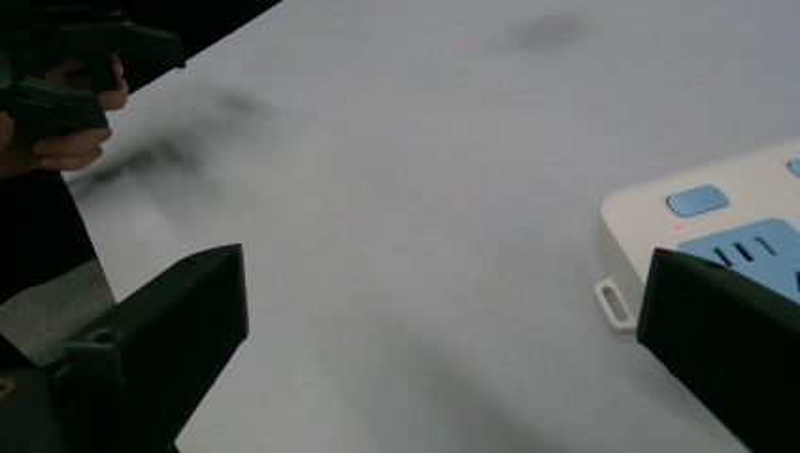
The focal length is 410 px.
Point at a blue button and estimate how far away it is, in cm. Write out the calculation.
Location: (704, 199)
Opposite edges: (672, 207), (723, 193)
Span in pixels = √((723 - 672)² + (207 - 193)²) = 53 px
Actual span ≈ 1.8 cm
Depth = focal length × actual span / span in pixels = 410 × 1.8 / 53 = 13.9 cm
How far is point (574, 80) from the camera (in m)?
0.256
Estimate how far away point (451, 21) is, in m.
0.361
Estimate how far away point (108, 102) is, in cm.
32.9
